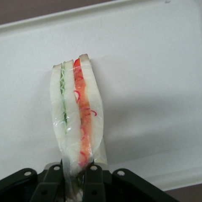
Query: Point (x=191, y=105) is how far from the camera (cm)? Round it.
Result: 24
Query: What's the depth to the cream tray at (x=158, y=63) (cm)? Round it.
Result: 23
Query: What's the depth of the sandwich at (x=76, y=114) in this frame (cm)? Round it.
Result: 14
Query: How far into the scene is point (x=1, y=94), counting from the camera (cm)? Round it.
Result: 22
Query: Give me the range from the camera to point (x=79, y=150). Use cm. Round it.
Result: 13
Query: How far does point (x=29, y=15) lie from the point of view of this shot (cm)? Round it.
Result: 21
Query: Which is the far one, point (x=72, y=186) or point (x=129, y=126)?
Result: point (x=129, y=126)
